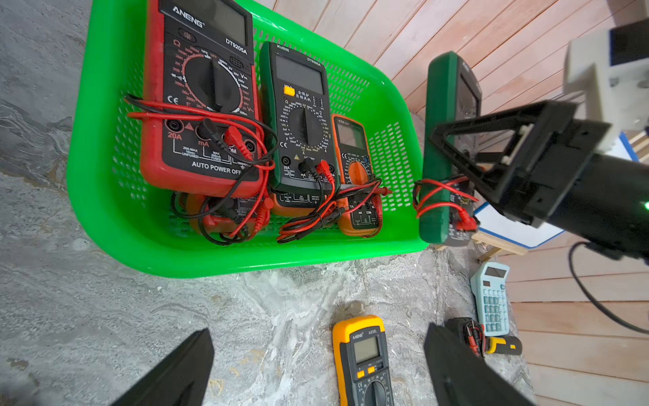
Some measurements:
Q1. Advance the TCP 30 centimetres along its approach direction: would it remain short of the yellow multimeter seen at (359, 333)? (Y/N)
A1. N

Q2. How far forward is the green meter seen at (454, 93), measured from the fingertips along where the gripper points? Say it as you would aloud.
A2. sixteen centimetres

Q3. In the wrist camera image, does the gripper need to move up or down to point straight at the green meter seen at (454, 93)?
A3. up

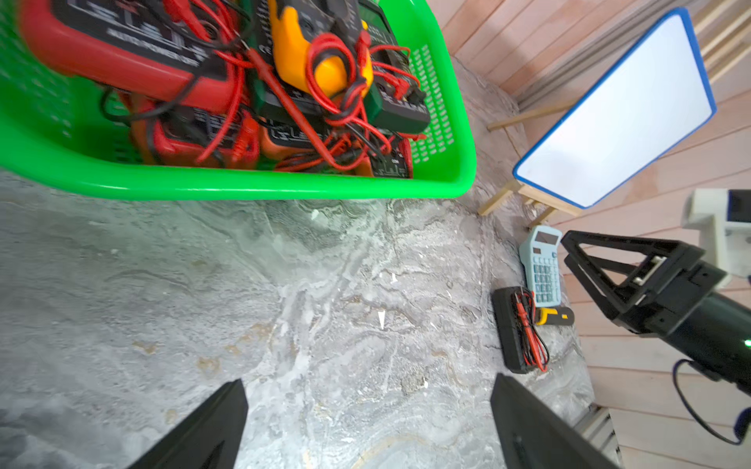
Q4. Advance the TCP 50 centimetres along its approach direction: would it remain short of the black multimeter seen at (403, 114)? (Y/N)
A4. N

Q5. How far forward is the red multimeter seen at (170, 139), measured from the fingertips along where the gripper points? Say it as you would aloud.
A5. eleven centimetres

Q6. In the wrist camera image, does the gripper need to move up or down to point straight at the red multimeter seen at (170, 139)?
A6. up

